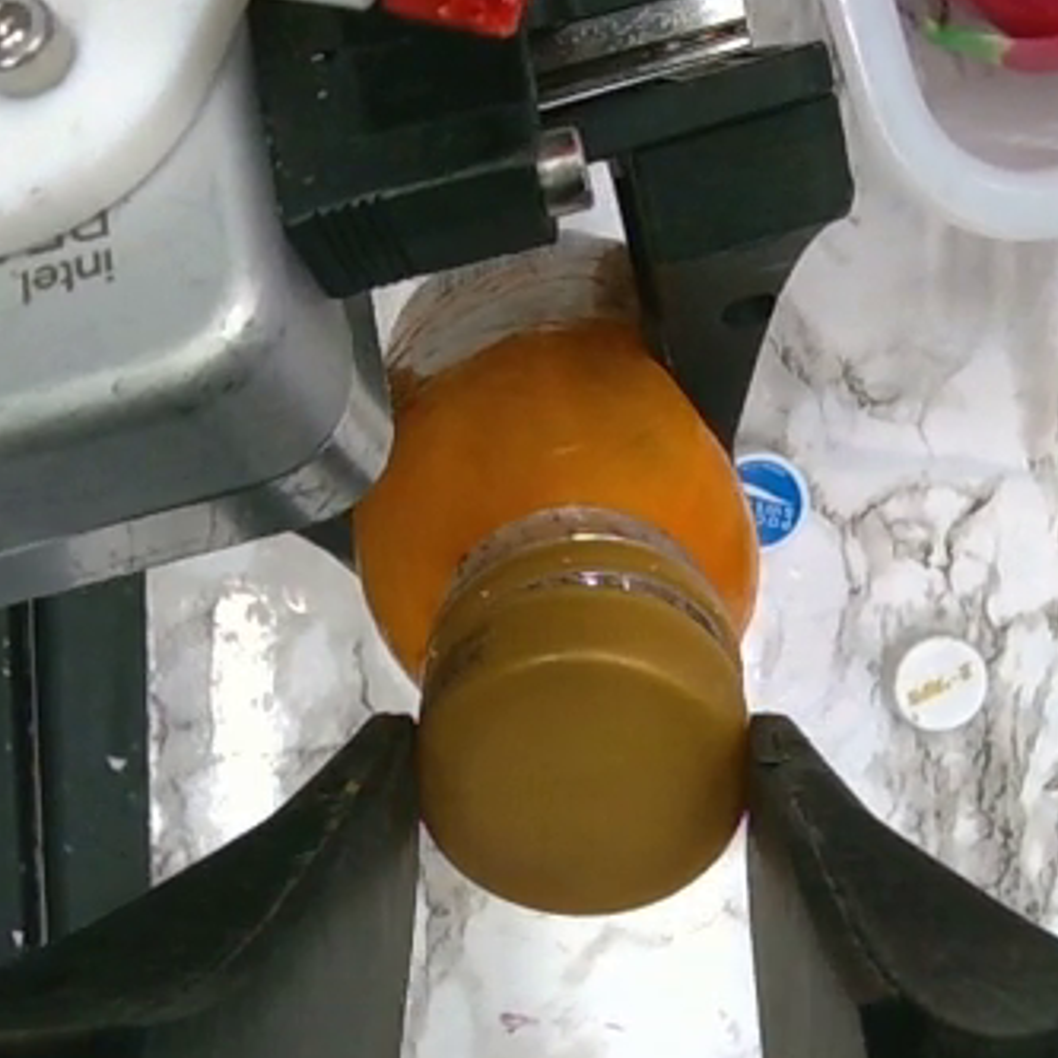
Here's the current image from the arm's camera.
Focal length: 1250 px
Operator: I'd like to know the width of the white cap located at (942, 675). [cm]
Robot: roughly 2.8 cm
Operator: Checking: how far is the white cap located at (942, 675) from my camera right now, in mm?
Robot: roughly 368 mm
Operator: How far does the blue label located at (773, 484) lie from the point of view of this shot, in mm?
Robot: roughly 351 mm
